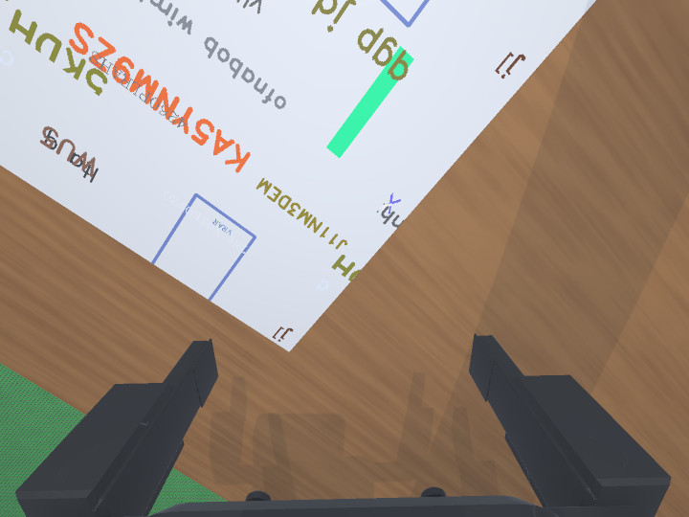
the depth at the point at (454, 191)?
=> 16.8 centimetres
Does the gap between the lens and the point at (597, 190) exceed 30 centimetres? True or false?
=> false
camera to the point at (586, 70) distance pls
=> 14.9 centimetres
Which one is closer up, the point at (241, 492) or the point at (70, 65)?
=> the point at (70, 65)
How much distance separates the camera from the point at (426, 168)?
=> 16.4 centimetres
Could you estimate how far the point at (208, 116) is from the camera?
=> 15.6 centimetres
